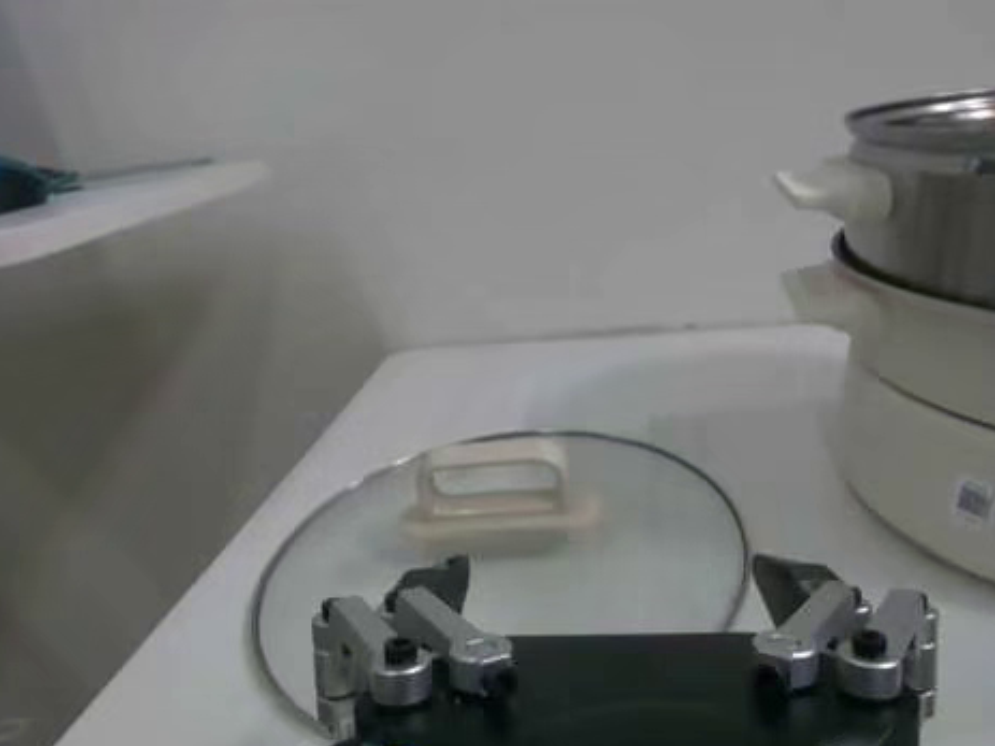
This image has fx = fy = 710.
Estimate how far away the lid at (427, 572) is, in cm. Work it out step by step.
Physical size ≈ 27.8 cm
Opposite edges: (252, 612), (730, 505)
Size in the image = √((730 - 252)² + (612 - 505)²) = 490 px
Depth = focal length · physical size / size in the image = 710 · 27.8 / 490 = 40.3 cm
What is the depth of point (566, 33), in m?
0.64
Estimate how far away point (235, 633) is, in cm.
36.8
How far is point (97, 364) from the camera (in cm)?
79.6
